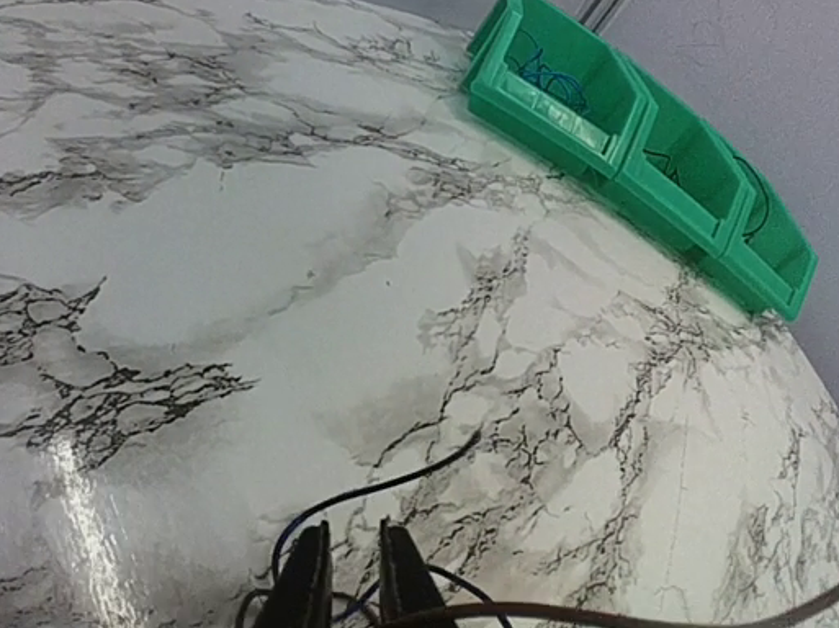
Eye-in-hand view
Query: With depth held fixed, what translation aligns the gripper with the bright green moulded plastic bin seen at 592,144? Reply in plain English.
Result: The alignment correction needed for the bright green moulded plastic bin seen at 592,144 in the gripper frame is 16.6 centimetres right and 1.5 centimetres up.
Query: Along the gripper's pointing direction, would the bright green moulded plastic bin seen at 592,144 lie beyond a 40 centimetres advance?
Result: Nope.
